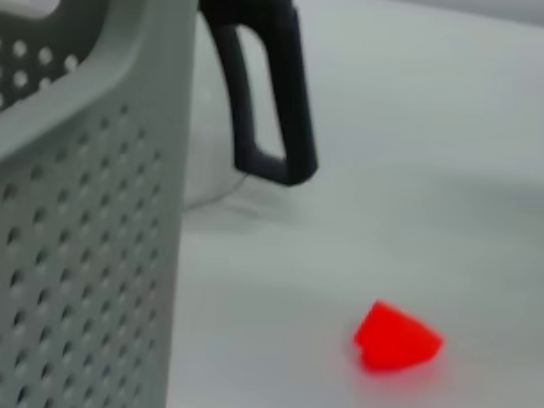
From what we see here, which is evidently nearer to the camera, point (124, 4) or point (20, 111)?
point (20, 111)

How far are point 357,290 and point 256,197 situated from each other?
3.80 inches

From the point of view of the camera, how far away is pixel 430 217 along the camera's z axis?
1.782 feet

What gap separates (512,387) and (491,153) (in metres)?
0.228

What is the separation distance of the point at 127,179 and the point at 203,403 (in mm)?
144

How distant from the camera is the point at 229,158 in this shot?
1.848 feet

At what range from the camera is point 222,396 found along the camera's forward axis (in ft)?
1.308

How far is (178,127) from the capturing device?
0.301m

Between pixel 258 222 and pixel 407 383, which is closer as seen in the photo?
pixel 407 383

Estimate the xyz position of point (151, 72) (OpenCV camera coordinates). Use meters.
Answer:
(-0.030, -0.033, 0.273)

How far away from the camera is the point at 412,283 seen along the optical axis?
484 millimetres

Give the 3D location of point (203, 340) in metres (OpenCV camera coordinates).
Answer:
(-0.027, 0.054, 0.430)

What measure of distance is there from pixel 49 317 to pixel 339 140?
0.391 meters

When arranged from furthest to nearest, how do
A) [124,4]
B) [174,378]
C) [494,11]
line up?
1. [494,11]
2. [174,378]
3. [124,4]

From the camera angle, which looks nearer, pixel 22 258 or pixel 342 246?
pixel 22 258

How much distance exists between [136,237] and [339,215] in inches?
10.17

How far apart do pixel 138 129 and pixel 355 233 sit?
0.260 m

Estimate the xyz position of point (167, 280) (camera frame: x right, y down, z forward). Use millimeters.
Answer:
(-31, 22, 321)

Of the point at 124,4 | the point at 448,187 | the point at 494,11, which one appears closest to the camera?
the point at 124,4

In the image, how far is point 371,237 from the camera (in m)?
0.521

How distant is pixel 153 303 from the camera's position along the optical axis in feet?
1.025

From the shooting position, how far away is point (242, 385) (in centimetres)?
40.5

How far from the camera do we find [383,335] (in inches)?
16.44
